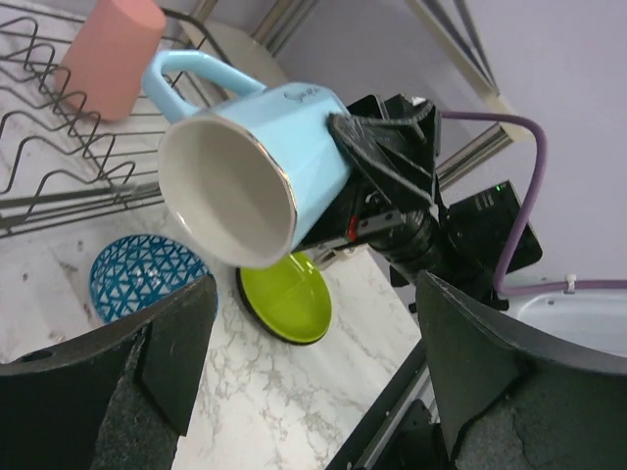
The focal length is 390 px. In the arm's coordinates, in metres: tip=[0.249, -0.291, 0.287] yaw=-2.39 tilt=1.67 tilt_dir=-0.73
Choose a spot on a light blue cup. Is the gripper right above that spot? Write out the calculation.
Light blue cup: at (253, 168)
Spot straight below the gripper: (83, 462)
Error right in the image ~ -0.031 m, ignoring height (the point only appears right of the landing spot because of the viewpoint)
Error up in the image ~ 0.065 m
Image right, in the arm's axes = (cos(yaw), sin(yaw)) = (cos(-2.39), sin(-2.39)) = (-0.731, -0.683)
Image up, in the arm's axes = (-sin(yaw), cos(yaw)) = (0.683, -0.731)
Move = error right * image right + error up * image up = -0.031 * (-0.731, -0.683) + 0.065 * (0.683, -0.731) = (0.067, -0.026) m
Target = tip + move = (0.249, -0.291) + (0.067, -0.026) = (0.316, -0.317) m
Distance to move = sqrt(0.067**2 + (-0.026)**2) = 0.072 m
Lined up (within 0.02 m)? 0.072 >= 0.02, so no
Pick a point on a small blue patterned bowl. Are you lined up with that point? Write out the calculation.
Small blue patterned bowl: at (138, 269)
Spot straight below the gripper: (83, 462)
Error right in the image ~ -0.027 m, ignoring height (the point only appears right of the landing spot because of the viewpoint)
Error up in the image ~ 0.163 m
Image right, in the arm's axes = (cos(yaw), sin(yaw)) = (cos(-2.39), sin(-2.39)) = (-0.731, -0.683)
Image up, in the arm's axes = (-sin(yaw), cos(yaw)) = (0.683, -0.731)
Move = error right * image right + error up * image up = -0.027 * (-0.731, -0.683) + 0.163 * (0.683, -0.731) = (0.131, -0.101) m
Target = tip + move = (0.249, -0.291) + (0.131, -0.101) = (0.380, -0.392) m
Distance to move = sqrt(0.131**2 + (-0.101)**2) = 0.165 m
Lined up (within 0.02 m)? 0.165 >= 0.02, so no
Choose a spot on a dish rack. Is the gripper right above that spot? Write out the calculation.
Dish rack: at (72, 166)
Spot straight below the gripper: (83, 462)
Error right in the image ~ -0.132 m
Error up in the image ~ 0.263 m
Image right, in the arm's axes = (cos(yaw), sin(yaw)) = (cos(-2.39), sin(-2.39)) = (-0.731, -0.683)
Image up, in the arm's axes = (-sin(yaw), cos(yaw)) = (0.683, -0.731)
Move = error right * image right + error up * image up = -0.132 * (-0.731, -0.683) + 0.263 * (0.683, -0.731) = (0.276, -0.102) m
Target = tip + move = (0.249, -0.291) + (0.276, -0.102) = (0.525, -0.393) m
Distance to move = sqrt(0.276**2 + (-0.102)**2) = 0.294 m
Lined up (within 0.02 m)? 0.294 >= 0.02, so no
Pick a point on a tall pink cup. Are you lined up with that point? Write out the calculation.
Tall pink cup: at (108, 58)
Spot straight below the gripper: (83, 462)
Error right in the image ~ -0.159 m, ignoring height (the point only appears right of the landing spot because of the viewpoint)
Error up in the image ~ 0.334 m
Image right, in the arm's axes = (cos(yaw), sin(yaw)) = (cos(-2.39), sin(-2.39)) = (-0.731, -0.683)
Image up, in the arm's axes = (-sin(yaw), cos(yaw)) = (0.683, -0.731)
Move = error right * image right + error up * image up = -0.159 * (-0.731, -0.683) + 0.334 * (0.683, -0.731) = (0.344, -0.136) m
Target = tip + move = (0.249, -0.291) + (0.344, -0.136) = (0.593, -0.427) m
Distance to move = sqrt(0.344**2 + (-0.136)**2) = 0.370 m
Lined up (within 0.02 m)? 0.370 >= 0.02, so no
